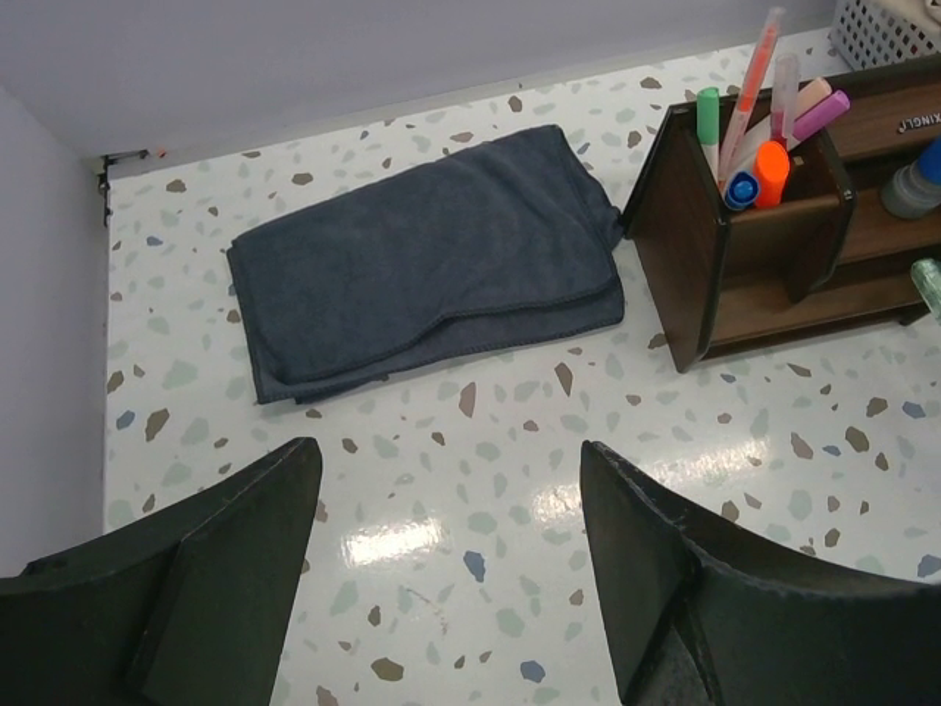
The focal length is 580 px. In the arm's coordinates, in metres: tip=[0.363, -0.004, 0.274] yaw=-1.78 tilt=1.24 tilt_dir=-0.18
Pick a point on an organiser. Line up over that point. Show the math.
Organiser: at (746, 280)
Going straight down, the gripper lands at: (491, 543)
Offset right in the image ≈ 0.184 m
Offset up in the image ≈ 0.171 m
Image right, in the arm's axes = (cos(yaw), sin(yaw)) = (cos(-1.78), sin(-1.78)) = (-0.208, -0.978)
Image up, in the arm's axes = (-sin(yaw), cos(yaw)) = (0.978, -0.208)
Move = offset right × image right + offset up × image up = 0.184 × (-0.208, -0.978) + 0.171 × (0.978, -0.208) = (0.129, -0.216) m
New position = tip + move = (0.363, -0.004) + (0.129, -0.216) = (0.492, -0.220) m
Distance to move = √(0.129² + (-0.216)²) = 0.252 m
Lined up before moving (within 0.02 m)? 0.252 ≥ 0.02, so no
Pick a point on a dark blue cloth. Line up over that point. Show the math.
Dark blue cloth: at (475, 250)
Going straight down, the gripper lands at: (491, 543)
Offset right in the image ≈ -0.009 m
Offset up in the image ≈ 0.222 m
Image right, in the arm's axes = (cos(yaw), sin(yaw)) = (cos(-1.78), sin(-1.78)) = (-0.208, -0.978)
Image up, in the arm's axes = (-sin(yaw), cos(yaw)) = (0.978, -0.208)
Move = offset right × image right + offset up × image up = -0.009 × (-0.208, -0.978) + 0.222 × (0.978, -0.208) = (0.219, -0.037) m
New position = tip + move = (0.363, -0.004) + (0.219, -0.037) = (0.582, -0.041) m
Distance to move = √(0.219² + (-0.037)²) = 0.222 m
Lined up before moving (within 0.02 m)? 0.222 ≥ 0.02, so no
